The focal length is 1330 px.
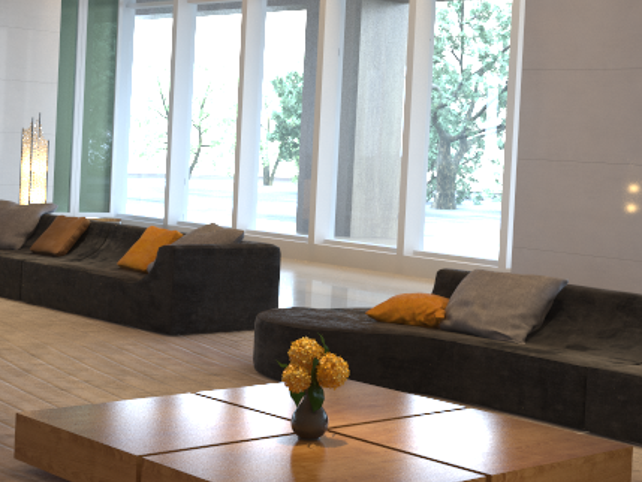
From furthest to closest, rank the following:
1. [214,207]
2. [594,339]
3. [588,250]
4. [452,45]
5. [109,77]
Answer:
[109,77]
[214,207]
[452,45]
[588,250]
[594,339]

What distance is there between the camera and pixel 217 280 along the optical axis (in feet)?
28.4

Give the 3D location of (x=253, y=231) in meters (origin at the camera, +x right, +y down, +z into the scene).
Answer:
(-0.79, -0.12, 15.61)

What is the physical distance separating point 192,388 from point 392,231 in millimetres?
7455

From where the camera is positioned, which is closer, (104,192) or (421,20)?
(421,20)

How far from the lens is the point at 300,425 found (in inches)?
184

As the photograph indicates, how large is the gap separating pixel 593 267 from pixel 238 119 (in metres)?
7.46

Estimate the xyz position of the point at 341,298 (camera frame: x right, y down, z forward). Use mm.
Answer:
(178, 482, 11183)

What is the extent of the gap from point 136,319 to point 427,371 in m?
2.59

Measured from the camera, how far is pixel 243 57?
15.5 metres

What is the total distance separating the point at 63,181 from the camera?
17.0 metres

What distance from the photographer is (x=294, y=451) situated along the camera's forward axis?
4.51 m

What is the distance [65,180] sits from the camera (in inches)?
671

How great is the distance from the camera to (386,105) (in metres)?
14.0

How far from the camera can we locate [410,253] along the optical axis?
13656 millimetres

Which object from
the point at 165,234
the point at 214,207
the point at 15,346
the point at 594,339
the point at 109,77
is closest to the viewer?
the point at 594,339

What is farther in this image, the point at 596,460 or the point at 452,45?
the point at 452,45

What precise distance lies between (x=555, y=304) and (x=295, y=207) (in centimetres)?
830

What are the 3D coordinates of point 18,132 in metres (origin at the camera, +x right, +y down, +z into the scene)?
(-3.62, -1.31, 16.00)

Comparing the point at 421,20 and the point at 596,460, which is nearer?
the point at 596,460

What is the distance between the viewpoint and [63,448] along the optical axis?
4697mm

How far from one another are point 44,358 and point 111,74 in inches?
409

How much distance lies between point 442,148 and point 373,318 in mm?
6487
